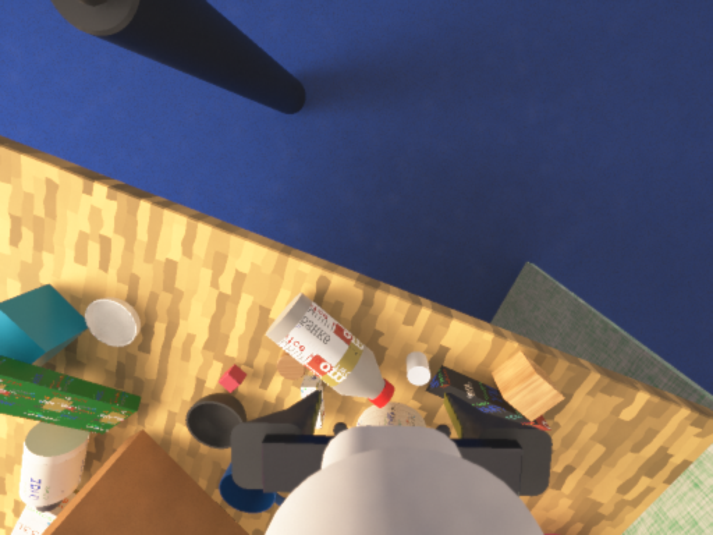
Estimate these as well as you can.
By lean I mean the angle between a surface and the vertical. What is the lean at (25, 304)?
Approximately 0 deg
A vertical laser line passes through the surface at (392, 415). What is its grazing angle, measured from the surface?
Approximately 3 deg
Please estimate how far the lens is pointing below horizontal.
Approximately 71 deg
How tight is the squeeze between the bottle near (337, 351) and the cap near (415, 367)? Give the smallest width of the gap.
Approximately 1.9 centimetres
